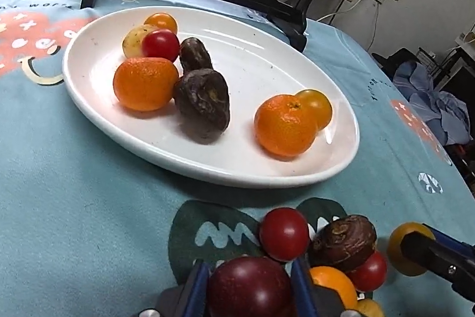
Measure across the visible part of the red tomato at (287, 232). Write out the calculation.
Real size ≈ 2.9 cm
Edge pixels: (261, 245), (307, 223)
Apparent size = √((307 - 261)² + (245 - 223)²) = 51 px
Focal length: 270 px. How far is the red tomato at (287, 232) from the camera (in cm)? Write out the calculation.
Depth = focal length · real size / apparent size = 270 · 2.9 / 51 = 15.4 cm
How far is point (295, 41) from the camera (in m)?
0.406
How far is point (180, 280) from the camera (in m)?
0.126
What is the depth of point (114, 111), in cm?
15.9
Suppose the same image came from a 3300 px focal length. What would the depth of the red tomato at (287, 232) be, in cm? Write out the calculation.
Depth = focal length · real size / apparent size = 3300 · 2.9 / 51 = 187.6 cm
